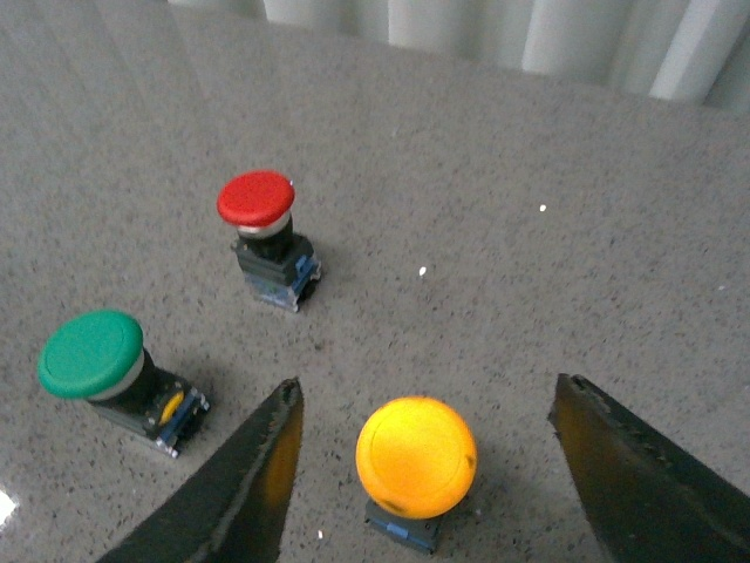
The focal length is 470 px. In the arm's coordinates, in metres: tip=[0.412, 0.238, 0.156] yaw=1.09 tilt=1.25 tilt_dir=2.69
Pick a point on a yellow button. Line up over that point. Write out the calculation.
Yellow button: at (416, 458)
Going straight down, the gripper lands at: (414, 481)
Error right in the picture ≈ 0.001 m
Error up in the picture ≈ 0.007 m
Picture right, in the arm's axes = (cos(yaw), sin(yaw)) = (cos(1.09), sin(1.09)) = (0.462, 0.887)
Picture up, in the arm's axes = (-sin(yaw), cos(yaw)) = (-0.887, 0.462)
Move = error right × picture right + error up × picture up = 0.001 × (0.462, 0.887) + 0.007 × (-0.887, 0.462) = (-0.006, 0.004) m
Goal = tip + move = (0.412, 0.238) + (-0.006, 0.004) = (0.406, 0.242) m
Distance to move = √((-0.006)² + 0.004²) = 0.007 m
Lined up already (within 0.02 m)? 0.007 < 0.02, so yes
